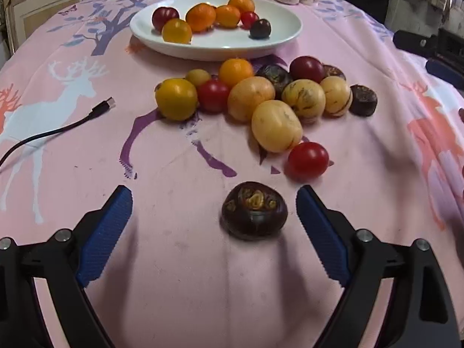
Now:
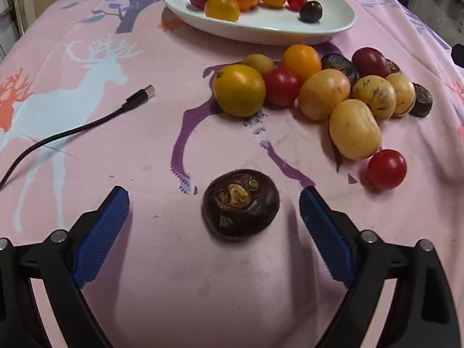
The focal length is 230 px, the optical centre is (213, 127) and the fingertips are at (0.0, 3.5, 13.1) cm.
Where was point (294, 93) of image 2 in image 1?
[224, 99]
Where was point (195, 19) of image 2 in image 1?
[153, 43]
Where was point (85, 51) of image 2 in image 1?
[64, 71]
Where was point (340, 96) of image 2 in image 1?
[260, 98]
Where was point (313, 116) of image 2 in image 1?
[240, 118]
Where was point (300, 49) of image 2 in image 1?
[234, 62]
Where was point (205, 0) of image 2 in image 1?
[163, 25]
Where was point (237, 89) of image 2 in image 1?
[171, 98]
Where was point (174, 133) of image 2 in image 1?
[125, 135]
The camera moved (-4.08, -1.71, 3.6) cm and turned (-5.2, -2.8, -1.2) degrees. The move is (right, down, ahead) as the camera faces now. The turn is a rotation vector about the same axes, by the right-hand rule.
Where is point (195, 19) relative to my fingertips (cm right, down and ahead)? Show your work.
In image 1: (153, 43)
Lens distortion: too large to triangulate
Depth by eye ≈ 20.6 cm
Right of the camera ≈ -1.7 cm
Down from the camera ≈ -10.5 cm
From the fingertips = (right, down, depth) − fingertips = (-1.7, -10.5, 20.6) − (0.0, 3.5, 13.1) = (-1.7, -14.0, 7.5) cm
Between the fingers? no
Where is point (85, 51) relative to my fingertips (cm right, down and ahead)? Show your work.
In image 1: (64, 71)
Lens distortion: too large to triangulate
Depth by eye ≈ 23.1 cm
Right of the camera ≈ -15.1 cm
Down from the camera ≈ -9.0 cm
From the fingertips = (right, down, depth) − fingertips = (-15.1, -9.0, 23.1) − (0.0, 3.5, 13.1) = (-15.1, -12.5, 10.0) cm
Between the fingers? no
